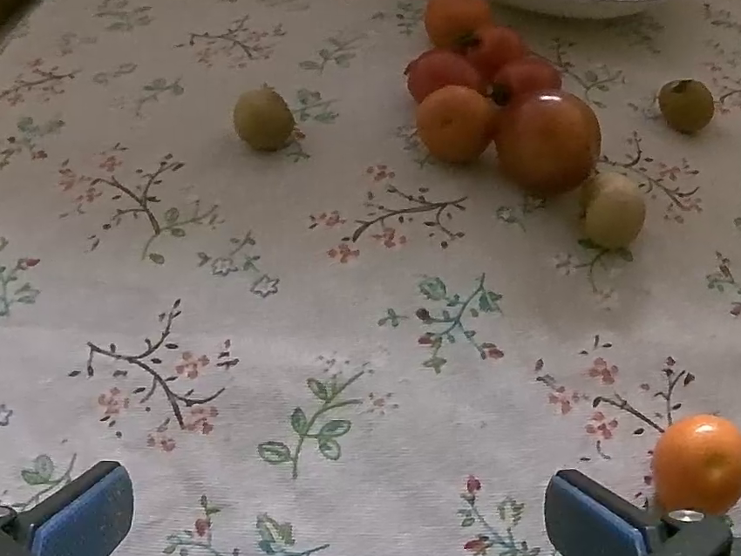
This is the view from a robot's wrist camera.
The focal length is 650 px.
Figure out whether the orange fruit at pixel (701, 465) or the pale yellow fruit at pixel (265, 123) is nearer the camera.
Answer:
orange fruit
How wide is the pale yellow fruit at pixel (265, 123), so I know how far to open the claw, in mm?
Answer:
24
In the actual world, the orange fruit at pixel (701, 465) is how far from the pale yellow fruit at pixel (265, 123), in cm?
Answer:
20.6
